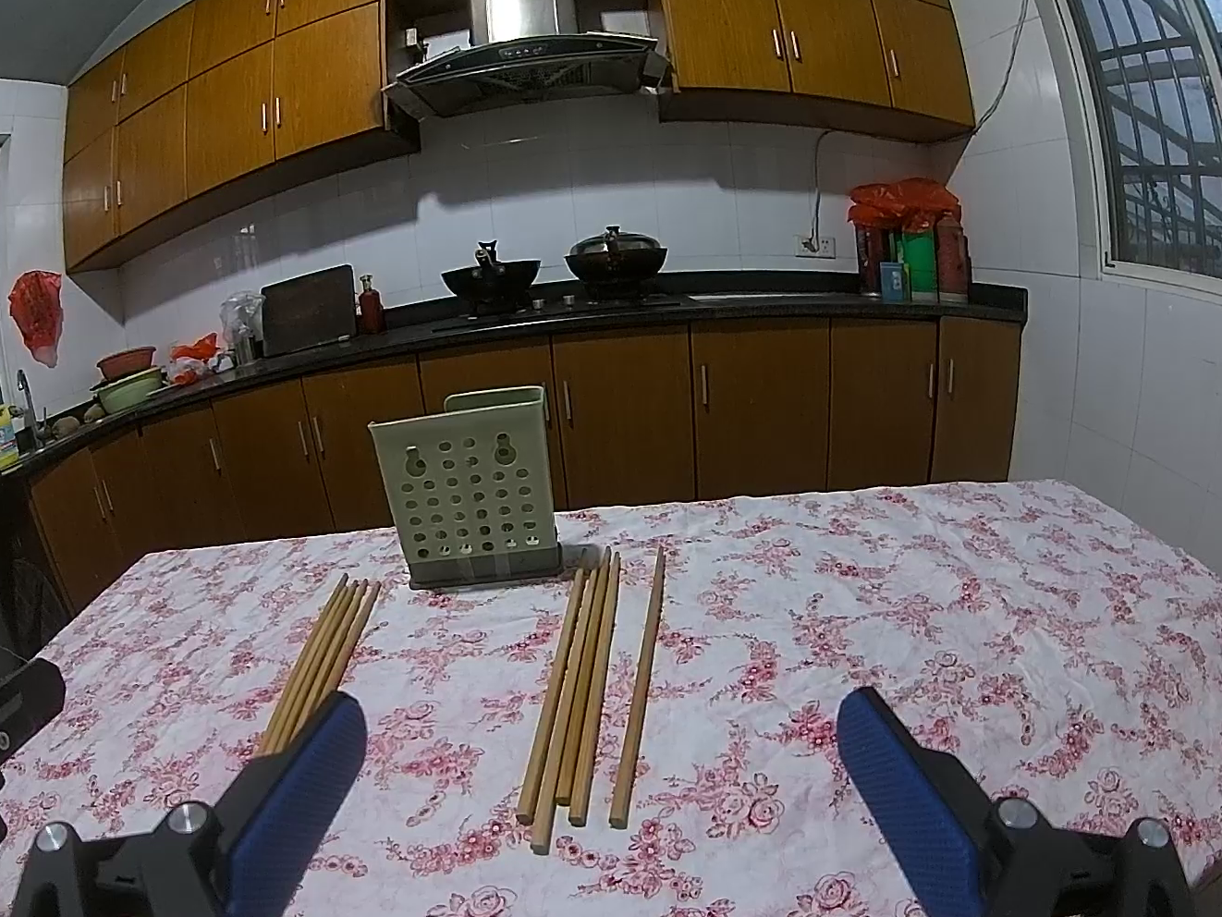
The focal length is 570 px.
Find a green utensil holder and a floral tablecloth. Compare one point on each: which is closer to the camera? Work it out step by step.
Green utensil holder: pixel (475, 492), depth ≈ 43.2 cm
Floral tablecloth: pixel (886, 630), depth ≈ 35.3 cm
Depths: 35.3 < 43.2
Closer to the camera: floral tablecloth
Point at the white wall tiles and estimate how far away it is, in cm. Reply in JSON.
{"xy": [517, 205], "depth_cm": 180.9}
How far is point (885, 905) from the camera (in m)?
0.180
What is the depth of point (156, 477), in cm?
159.5
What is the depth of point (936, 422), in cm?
159.1
